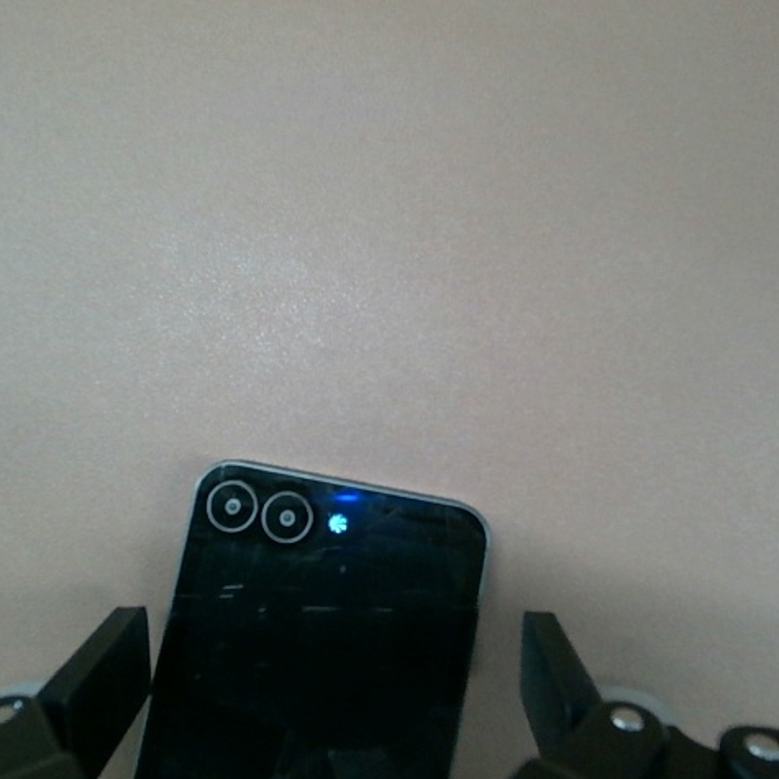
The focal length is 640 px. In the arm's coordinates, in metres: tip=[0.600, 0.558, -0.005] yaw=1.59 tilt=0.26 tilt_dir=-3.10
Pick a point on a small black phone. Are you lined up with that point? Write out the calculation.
Small black phone: at (318, 646)
Where the gripper would land: (341, 627)
Error right in the picture ≈ -0.004 m
Error up in the picture ≈ -0.003 m
Picture right, in the arm's axes = (cos(yaw), sin(yaw)) = (cos(1.59), sin(1.59)) = (-0.019, 1.000)
Picture up, in the arm's axes = (-sin(yaw), cos(yaw)) = (-1.000, -0.019)
Move = error right × picture right + error up × picture up = -0.004 × (-0.019, 1.000) + (-0.003) × (-1.000, -0.019) = (0.003, -0.004) m
Goal = tip + move = (0.600, 0.558) + (0.003, -0.004) = (0.603, 0.554) m
Distance to move = √(0.003² + (-0.004)²) = 0.005 m
Lined up (within 0.02 m)? 0.005 < 0.02, so yes
